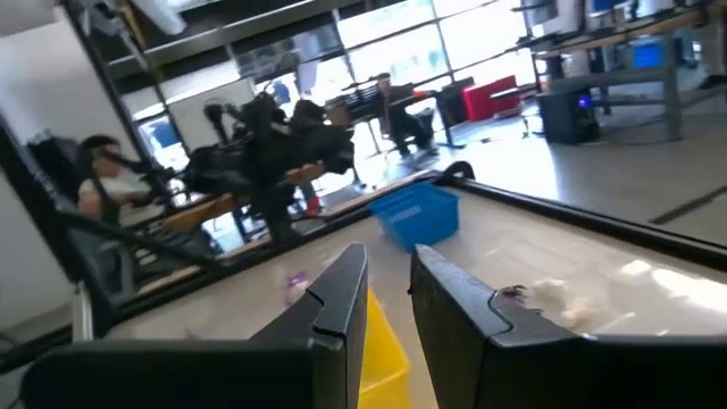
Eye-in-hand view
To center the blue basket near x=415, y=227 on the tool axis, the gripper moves 0.068 m to the right and 0.173 m down.
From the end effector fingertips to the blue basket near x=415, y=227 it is 0.448 m.
